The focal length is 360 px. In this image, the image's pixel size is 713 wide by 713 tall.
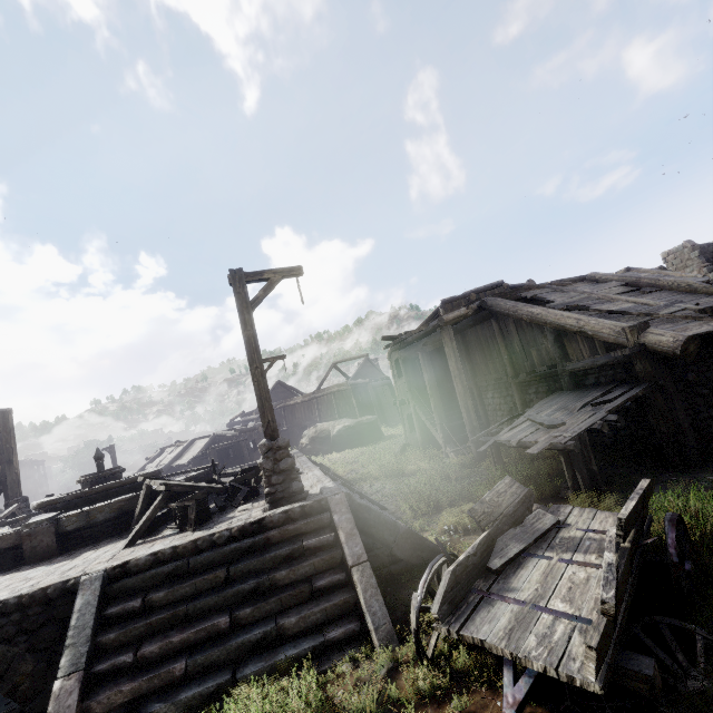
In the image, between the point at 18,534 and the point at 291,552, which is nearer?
the point at 291,552

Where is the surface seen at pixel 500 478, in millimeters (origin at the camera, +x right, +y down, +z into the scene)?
(3611, 3053, 8922)

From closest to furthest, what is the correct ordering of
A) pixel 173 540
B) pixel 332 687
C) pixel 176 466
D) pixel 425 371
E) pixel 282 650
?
1. pixel 332 687
2. pixel 282 650
3. pixel 173 540
4. pixel 425 371
5. pixel 176 466

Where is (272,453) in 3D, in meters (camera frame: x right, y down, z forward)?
(-1.59, 1.84, 6.75)

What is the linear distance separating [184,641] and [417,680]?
298cm

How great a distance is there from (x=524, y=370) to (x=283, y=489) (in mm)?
9547

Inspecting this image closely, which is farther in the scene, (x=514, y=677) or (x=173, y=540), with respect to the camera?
(x=173, y=540)

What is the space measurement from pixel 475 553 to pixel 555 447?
4244mm

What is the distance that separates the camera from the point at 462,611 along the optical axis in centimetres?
379

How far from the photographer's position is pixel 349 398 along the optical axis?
1412 inches

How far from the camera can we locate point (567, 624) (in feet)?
10.8

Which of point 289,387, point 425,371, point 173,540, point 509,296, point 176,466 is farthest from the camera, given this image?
point 289,387

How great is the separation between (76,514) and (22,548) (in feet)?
3.78

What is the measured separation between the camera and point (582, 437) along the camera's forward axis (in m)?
7.47

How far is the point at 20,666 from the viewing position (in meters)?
4.81

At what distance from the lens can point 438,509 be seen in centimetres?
891

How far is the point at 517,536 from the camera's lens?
4.73 meters

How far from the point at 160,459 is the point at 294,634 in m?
28.6

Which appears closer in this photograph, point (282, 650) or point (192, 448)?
point (282, 650)

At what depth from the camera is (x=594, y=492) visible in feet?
23.3

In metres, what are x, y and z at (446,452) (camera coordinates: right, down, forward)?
(3.63, 3.90, 14.41)

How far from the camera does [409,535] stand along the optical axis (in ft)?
20.8

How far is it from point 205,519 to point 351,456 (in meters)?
14.8
